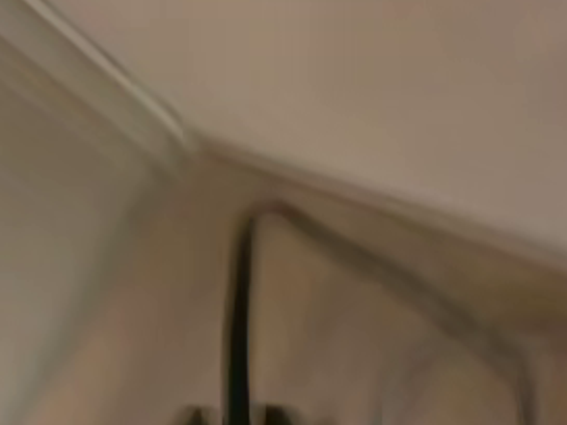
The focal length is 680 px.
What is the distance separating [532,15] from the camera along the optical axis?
0.226 meters

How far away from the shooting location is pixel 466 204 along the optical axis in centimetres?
41.0

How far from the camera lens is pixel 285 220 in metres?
0.529

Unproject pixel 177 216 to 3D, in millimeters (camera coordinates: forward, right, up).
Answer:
(590, -94, -3)

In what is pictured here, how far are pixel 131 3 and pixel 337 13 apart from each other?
156 mm

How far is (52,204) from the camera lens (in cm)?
54.9

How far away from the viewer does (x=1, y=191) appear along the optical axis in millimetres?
512

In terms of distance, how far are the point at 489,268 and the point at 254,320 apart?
0.563ft

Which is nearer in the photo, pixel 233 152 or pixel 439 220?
pixel 439 220

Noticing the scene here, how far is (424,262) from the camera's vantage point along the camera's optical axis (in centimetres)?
45.5

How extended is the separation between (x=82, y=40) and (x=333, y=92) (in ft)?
0.765

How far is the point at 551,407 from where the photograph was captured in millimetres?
380

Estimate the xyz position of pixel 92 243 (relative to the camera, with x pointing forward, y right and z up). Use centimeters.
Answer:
(58.9, -17.0, -2.7)

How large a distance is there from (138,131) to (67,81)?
0.267ft

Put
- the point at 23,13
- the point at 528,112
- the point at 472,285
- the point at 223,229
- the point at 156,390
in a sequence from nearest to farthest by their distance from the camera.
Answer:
the point at 528,112 → the point at 472,285 → the point at 23,13 → the point at 156,390 → the point at 223,229

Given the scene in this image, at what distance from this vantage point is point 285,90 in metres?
0.388

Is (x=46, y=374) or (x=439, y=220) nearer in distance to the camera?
(x=439, y=220)

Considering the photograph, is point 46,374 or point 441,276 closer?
point 441,276

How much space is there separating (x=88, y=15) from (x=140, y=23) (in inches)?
2.27

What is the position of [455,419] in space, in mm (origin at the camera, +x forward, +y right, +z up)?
(402, 99, -120)

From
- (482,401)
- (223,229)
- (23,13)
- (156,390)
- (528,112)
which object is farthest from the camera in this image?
(223,229)

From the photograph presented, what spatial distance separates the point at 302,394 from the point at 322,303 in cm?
6.4

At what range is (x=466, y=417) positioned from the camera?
39.9 cm
